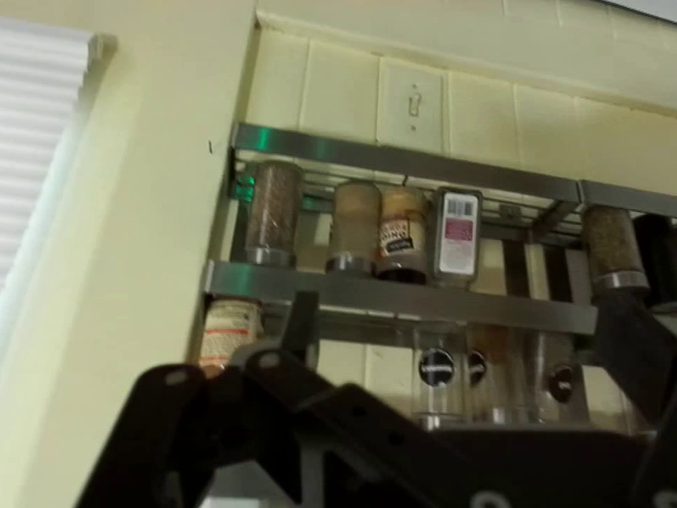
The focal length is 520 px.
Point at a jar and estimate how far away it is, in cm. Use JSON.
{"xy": [271, 219], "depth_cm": 42.9}
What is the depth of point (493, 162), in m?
0.57
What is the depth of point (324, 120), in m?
0.55
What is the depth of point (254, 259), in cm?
42.1
